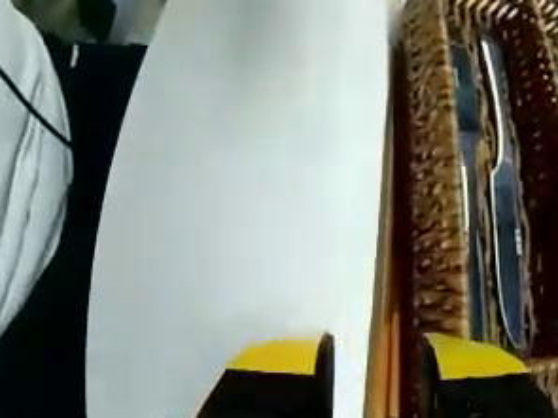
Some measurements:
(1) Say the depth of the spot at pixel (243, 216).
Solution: About 7.8in.
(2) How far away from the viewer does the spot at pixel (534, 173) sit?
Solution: About 8.2in.
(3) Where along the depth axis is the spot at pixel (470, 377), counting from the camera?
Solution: About 3.2in.
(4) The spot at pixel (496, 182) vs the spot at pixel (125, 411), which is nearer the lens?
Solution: The spot at pixel (125, 411).
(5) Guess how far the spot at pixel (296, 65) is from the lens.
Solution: About 8.9in.
